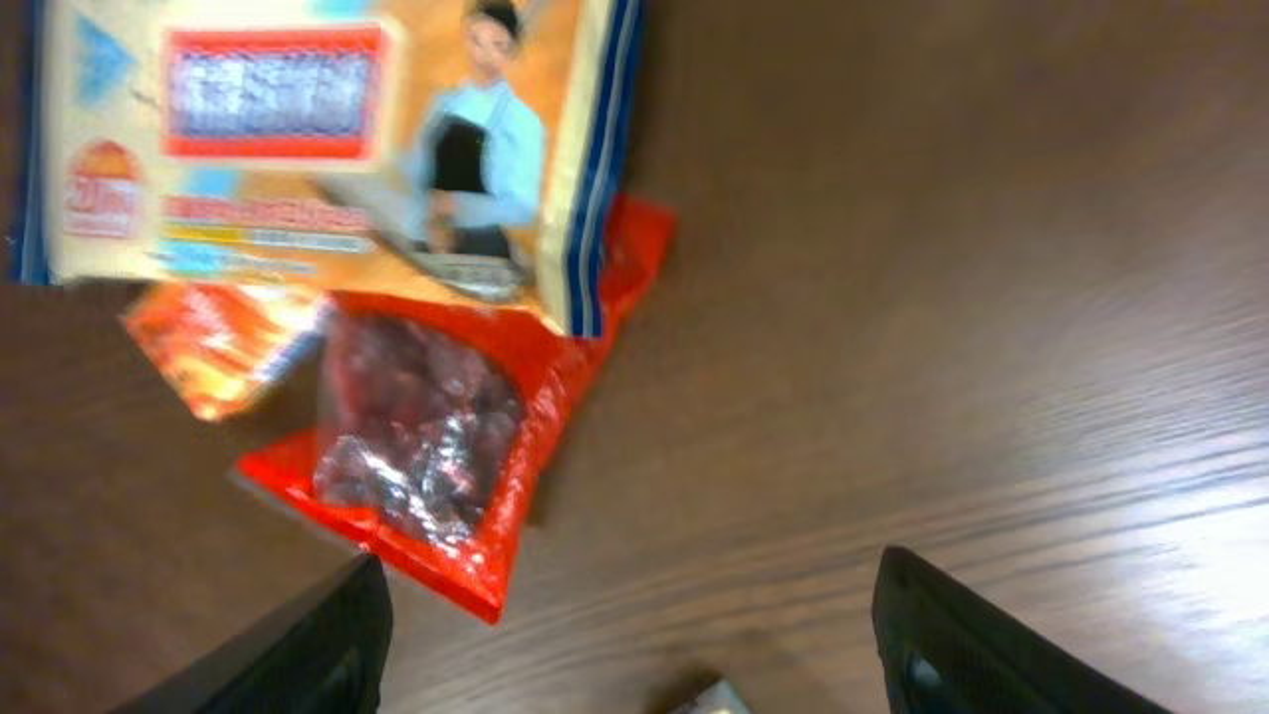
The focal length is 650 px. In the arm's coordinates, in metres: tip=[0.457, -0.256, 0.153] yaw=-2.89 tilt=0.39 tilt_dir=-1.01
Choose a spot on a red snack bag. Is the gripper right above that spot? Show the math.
Red snack bag: at (457, 379)
Spot straight below the gripper: (682, 410)
Offset right in the picture ≈ -0.078 m
Offset up in the picture ≈ 0.013 m
Picture right, in the arm's axes = (cos(yaw), sin(yaw)) = (cos(-2.89), sin(-2.89)) = (-0.969, -0.249)
Picture up, in the arm's axes = (-sin(yaw), cos(yaw)) = (0.249, -0.969)
Move = offset right * picture right + offset up * picture up = -0.078 * (-0.969, -0.249) + 0.013 * (0.249, -0.969) = (0.079, 0.007) m
Goal = tip + move = (0.457, -0.256) + (0.079, 0.007) = (0.536, -0.249) m
Distance to move = sqrt(0.079^2 + 0.007^2) = 0.079 m
Lined up (within 0.02 m)? 0.079 >= 0.02, so no
